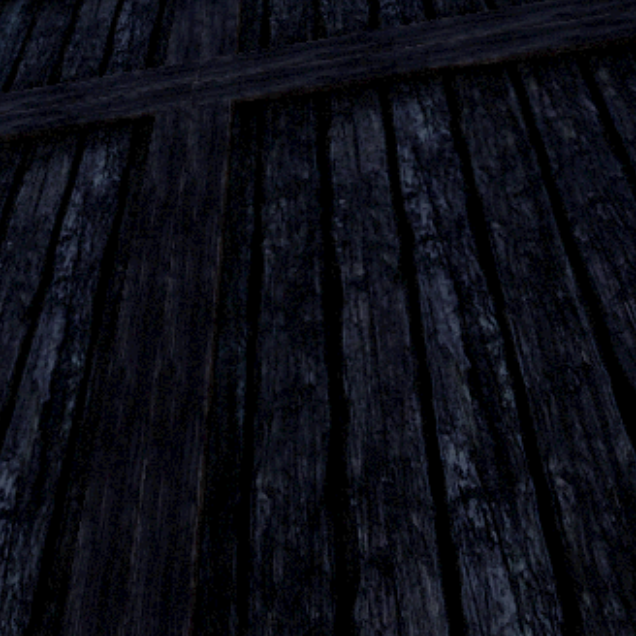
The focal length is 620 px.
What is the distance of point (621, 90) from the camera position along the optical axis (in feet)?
7.36

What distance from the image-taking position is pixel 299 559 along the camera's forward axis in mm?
1383

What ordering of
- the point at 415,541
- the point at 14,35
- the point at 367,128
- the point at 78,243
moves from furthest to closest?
the point at 14,35, the point at 367,128, the point at 78,243, the point at 415,541

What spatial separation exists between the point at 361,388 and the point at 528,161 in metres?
0.97

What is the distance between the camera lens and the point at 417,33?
255 cm

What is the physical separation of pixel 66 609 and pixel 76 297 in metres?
1.00

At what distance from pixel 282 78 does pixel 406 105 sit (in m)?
0.50

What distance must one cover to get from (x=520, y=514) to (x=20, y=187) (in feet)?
6.84

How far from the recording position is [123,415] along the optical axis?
1631 mm

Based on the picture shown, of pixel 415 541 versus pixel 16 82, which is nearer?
pixel 415 541

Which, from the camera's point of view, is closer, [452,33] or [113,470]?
[113,470]

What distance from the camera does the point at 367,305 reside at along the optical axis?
1.81 meters

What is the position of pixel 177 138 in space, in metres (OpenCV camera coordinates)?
(-0.53, -0.66, 2.35)

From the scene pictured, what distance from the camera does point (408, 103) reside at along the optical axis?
2.35m

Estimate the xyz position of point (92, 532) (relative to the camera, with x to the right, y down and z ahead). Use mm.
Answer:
(-555, 528, 1434)

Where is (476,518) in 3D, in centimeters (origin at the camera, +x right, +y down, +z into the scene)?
(35, 46, 141)

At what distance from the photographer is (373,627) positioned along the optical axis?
1.28m

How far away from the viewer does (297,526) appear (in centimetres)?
143

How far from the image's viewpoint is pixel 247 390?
5.56 ft

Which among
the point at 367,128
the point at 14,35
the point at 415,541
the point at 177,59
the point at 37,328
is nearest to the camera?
the point at 415,541

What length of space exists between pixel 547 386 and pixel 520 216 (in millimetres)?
593

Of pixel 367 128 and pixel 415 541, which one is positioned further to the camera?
pixel 367 128

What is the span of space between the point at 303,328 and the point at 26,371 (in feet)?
2.79
